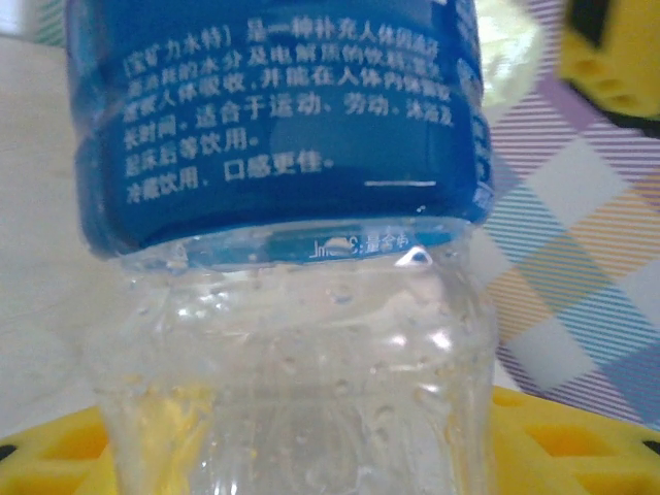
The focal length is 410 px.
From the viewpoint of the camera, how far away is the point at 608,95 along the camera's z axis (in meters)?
0.160

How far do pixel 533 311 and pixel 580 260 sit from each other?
0.323 ft

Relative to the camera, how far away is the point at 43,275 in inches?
11.32

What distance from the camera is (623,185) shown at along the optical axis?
49.5 centimetres

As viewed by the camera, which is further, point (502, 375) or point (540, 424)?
point (502, 375)

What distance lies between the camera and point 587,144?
0.510 m

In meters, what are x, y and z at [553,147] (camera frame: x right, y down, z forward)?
(0.305, -0.134, 0.534)

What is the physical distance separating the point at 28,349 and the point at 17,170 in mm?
156

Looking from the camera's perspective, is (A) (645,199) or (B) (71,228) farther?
(A) (645,199)

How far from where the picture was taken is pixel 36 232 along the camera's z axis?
30.3cm

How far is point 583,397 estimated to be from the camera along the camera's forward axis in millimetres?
566

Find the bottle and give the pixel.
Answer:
(289, 340)

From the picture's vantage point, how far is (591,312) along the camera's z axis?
542 mm

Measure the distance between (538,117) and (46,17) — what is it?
591 mm

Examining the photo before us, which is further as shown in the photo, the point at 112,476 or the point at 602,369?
the point at 602,369

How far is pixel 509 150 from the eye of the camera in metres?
0.567

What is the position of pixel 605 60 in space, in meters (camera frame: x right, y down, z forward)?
(0.102, -0.068, 0.145)

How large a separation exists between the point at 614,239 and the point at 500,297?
0.550ft
